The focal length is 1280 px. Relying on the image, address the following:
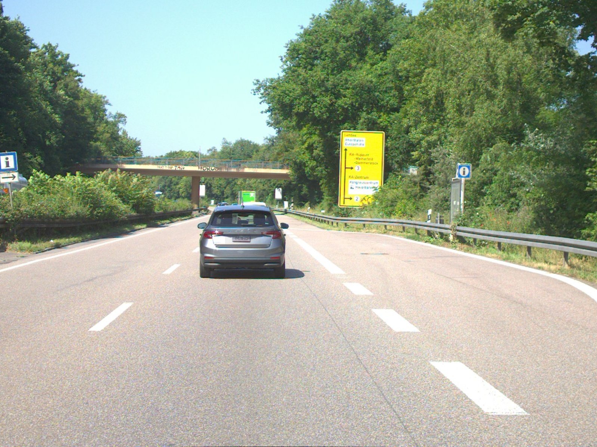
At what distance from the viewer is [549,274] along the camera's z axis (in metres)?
27.8

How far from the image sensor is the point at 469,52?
54612mm

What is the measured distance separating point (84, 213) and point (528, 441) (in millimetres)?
41564

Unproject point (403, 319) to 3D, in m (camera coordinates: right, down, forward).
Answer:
(1.38, 1.25, 16.83)

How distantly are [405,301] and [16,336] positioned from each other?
7.08 m

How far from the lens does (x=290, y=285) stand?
23166 millimetres

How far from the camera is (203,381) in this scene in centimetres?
1087

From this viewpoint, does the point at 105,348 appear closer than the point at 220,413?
No

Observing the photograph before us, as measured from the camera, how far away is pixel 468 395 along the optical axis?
403 inches

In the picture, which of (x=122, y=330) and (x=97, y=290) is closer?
(x=122, y=330)

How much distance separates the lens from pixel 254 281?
80.1 ft

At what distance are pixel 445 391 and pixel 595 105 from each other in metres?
27.1

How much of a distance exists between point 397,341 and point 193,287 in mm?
9056

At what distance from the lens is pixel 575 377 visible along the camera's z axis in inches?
448

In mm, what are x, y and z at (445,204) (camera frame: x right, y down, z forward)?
(7084, -896, 61725)

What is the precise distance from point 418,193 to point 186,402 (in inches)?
2423

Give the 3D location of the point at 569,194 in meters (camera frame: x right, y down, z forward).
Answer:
(7.48, -0.80, 35.47)

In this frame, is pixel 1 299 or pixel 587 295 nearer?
pixel 1 299

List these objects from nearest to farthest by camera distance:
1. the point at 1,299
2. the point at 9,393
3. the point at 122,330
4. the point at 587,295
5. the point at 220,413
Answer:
1. the point at 220,413
2. the point at 9,393
3. the point at 122,330
4. the point at 1,299
5. the point at 587,295

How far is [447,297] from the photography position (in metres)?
20.3

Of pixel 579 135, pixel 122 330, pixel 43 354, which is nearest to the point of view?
pixel 43 354

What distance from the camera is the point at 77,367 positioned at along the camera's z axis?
11.5m

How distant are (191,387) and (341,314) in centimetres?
717
